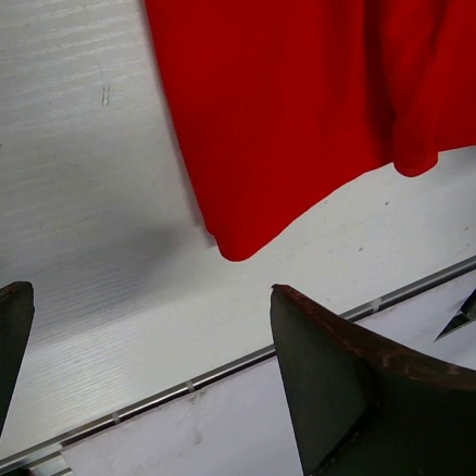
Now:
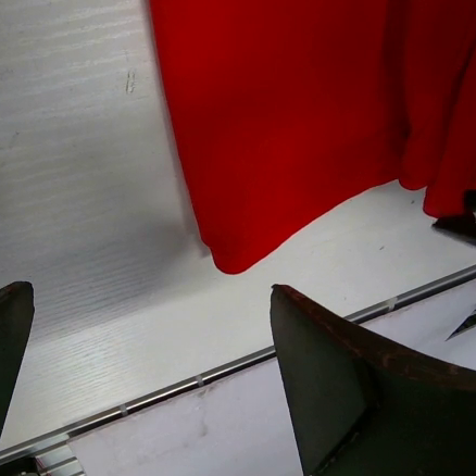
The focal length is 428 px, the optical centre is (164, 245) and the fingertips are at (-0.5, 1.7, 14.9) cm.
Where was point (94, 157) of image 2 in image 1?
[75, 165]
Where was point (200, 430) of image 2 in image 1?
[193, 438]
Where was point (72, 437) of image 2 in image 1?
[65, 446]
